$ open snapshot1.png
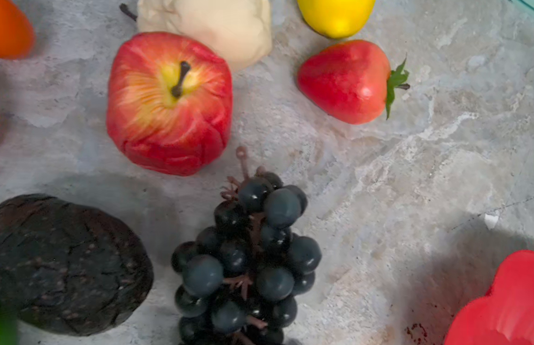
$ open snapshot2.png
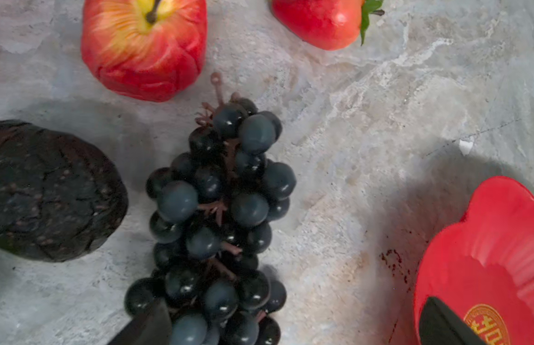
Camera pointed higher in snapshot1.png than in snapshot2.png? yes
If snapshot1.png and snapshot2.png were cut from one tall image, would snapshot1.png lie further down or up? up
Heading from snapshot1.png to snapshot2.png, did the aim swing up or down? down
